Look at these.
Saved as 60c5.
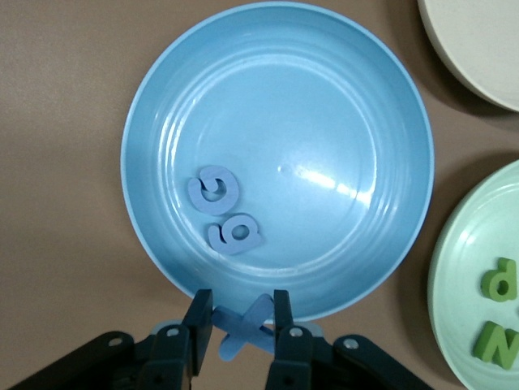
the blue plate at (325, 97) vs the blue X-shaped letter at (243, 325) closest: the blue X-shaped letter
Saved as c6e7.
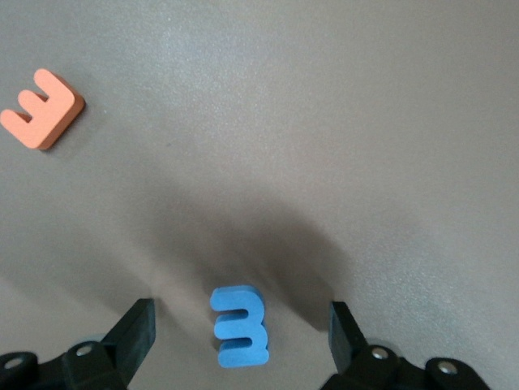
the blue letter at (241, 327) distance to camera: 14.5cm
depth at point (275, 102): 14.1cm
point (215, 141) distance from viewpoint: 14.3cm
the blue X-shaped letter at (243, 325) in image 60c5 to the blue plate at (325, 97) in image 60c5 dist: 15.6cm
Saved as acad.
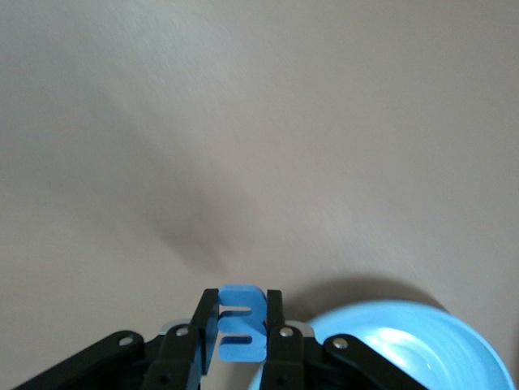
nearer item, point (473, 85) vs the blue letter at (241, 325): the blue letter at (241, 325)
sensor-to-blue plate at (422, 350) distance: 23.4cm
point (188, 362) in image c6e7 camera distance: 15.5cm
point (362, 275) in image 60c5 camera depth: 21.6cm
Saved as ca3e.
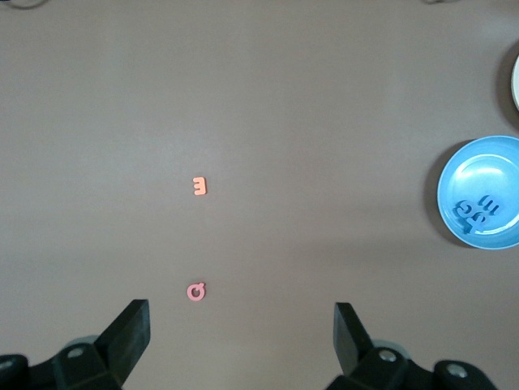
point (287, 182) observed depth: 58.1cm
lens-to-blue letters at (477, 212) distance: 56.2cm
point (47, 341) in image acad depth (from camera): 22.4cm
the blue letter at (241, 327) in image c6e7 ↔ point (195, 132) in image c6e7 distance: 9.2cm
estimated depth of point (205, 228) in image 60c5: 20.9cm
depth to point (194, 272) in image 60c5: 19.9cm
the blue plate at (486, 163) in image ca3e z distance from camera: 55.9cm
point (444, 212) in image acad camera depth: 23.0cm
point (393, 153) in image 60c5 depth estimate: 22.2cm
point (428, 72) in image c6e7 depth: 14.0cm
